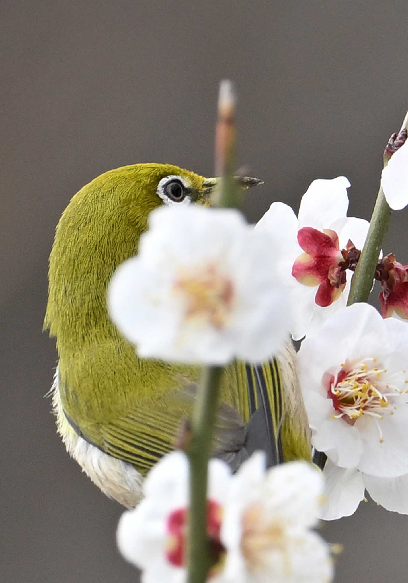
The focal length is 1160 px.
In the real world, how wide is the white flower in foreground at pixel [201, 290]? (Unit: millimetres) Format: JSON
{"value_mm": 24}

